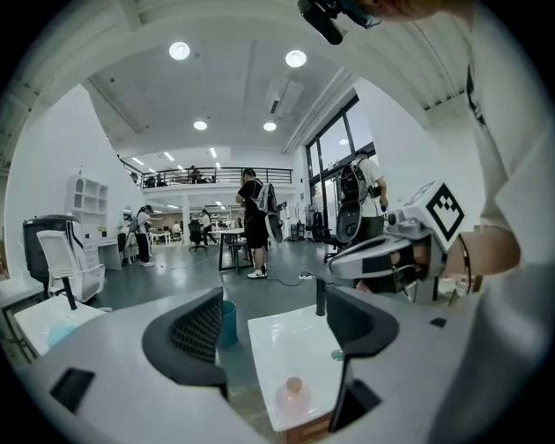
Q: Which of these is closer to the viewer: point (367, 232) or point (345, 110)?
A: point (367, 232)
Q: For this image, determine the depth of point (352, 142). Give it in metres.
A: ~3.49 metres
Q: Work out how far point (240, 264) is from point (352, 142). Give it in metres.
A: ~4.72 metres
